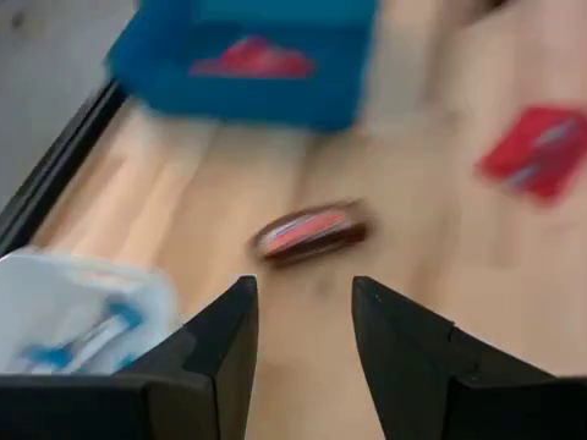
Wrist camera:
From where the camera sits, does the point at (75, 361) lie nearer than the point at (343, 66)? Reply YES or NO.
YES
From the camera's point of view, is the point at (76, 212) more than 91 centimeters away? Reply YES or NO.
NO
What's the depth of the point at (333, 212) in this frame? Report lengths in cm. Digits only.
30.9
